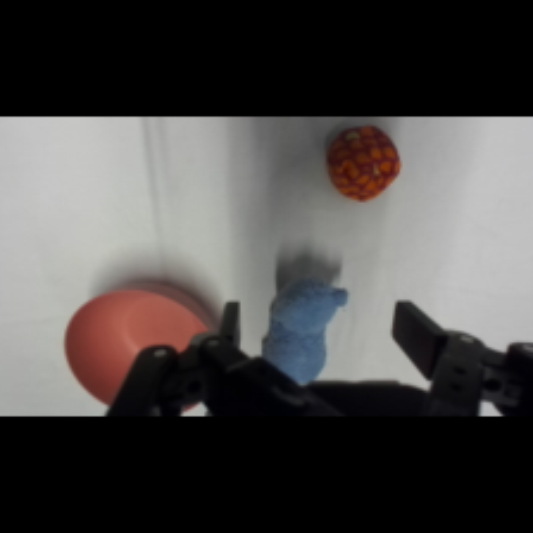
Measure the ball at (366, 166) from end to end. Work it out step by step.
Physical span ≈ 6.6 cm
Edges: (336, 136), (387, 187)
Apparent span = √((387 - 336)² + (187 - 136)²) = 72 px
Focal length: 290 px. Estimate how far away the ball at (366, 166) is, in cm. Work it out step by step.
Depth = focal length × physical span / apparent span = 290 × 6.6 / 72 = 26.6 cm
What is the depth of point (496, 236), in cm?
32.3
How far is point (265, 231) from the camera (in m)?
0.325
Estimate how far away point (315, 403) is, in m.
0.074
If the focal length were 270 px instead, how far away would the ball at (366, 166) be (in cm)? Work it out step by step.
Depth = focal length × physical span / apparent span = 270 × 6.6 / 72 = 24.8 cm
